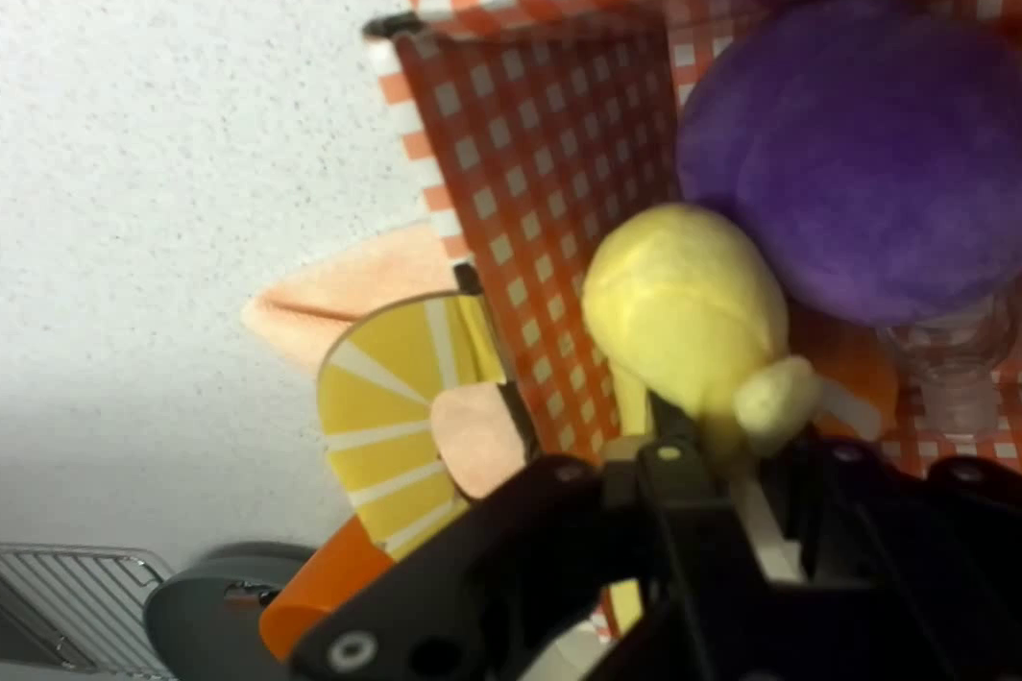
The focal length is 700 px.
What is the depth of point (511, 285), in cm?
14.2
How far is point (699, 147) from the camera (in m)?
0.142
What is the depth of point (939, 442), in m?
0.223
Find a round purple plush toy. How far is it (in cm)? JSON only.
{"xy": [873, 144], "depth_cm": 12.3}
